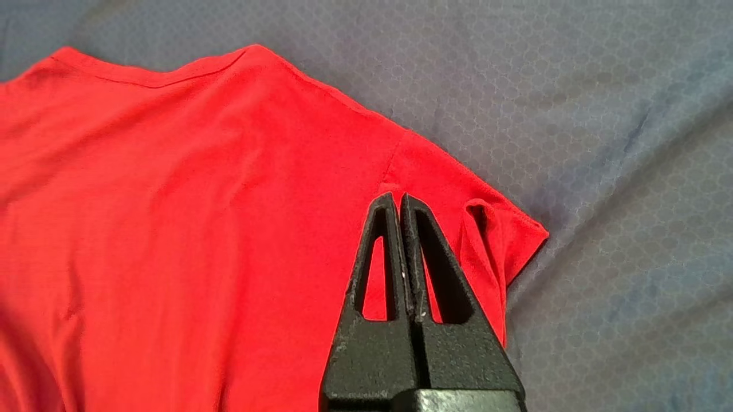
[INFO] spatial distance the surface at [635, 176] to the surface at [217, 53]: 0.297m
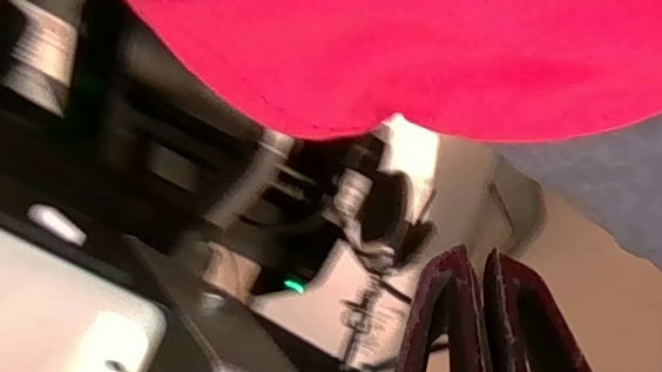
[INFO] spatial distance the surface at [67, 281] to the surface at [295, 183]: 0.320m
